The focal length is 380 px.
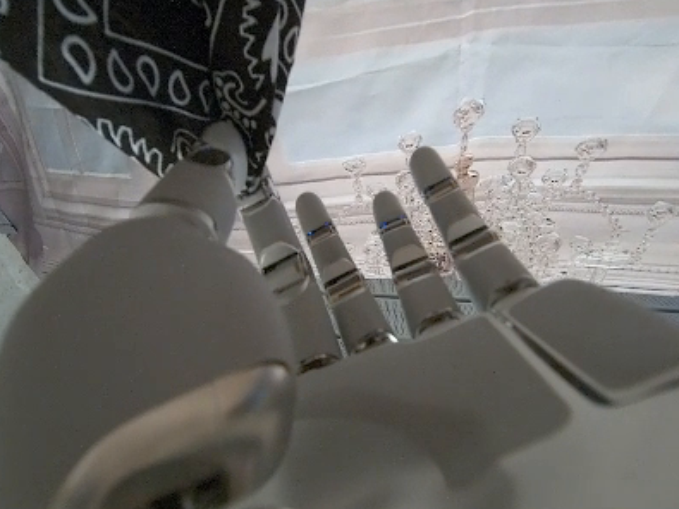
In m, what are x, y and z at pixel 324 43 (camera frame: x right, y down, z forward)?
(-0.013, -0.155, 0.304)

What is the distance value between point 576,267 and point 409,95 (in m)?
0.263

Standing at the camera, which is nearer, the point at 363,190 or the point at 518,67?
the point at 518,67

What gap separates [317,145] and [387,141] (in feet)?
0.219

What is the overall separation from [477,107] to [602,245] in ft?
0.660

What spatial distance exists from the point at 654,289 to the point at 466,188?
0.234 m

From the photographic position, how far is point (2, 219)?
0.605m

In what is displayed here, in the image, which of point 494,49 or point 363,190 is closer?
point 494,49

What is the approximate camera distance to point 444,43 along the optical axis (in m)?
0.295

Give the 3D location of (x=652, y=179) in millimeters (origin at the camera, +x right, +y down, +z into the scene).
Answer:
(277, -62, 349)

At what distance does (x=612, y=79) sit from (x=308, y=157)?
25.3 cm

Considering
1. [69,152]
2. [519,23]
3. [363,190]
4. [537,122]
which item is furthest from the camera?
[69,152]

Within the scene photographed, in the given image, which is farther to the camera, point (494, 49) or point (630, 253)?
point (630, 253)

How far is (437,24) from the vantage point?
0.939 ft

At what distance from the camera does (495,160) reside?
1.198 feet

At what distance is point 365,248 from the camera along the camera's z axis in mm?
447

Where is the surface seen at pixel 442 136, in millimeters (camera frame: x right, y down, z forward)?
(93, -99, 350)

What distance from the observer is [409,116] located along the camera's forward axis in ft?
1.108

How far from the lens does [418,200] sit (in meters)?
0.396

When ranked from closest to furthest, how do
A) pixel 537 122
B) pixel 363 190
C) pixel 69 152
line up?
pixel 537 122
pixel 363 190
pixel 69 152

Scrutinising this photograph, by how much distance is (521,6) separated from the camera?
0.272 meters

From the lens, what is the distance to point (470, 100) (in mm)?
326

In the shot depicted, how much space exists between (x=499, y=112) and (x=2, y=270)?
3.022 feet
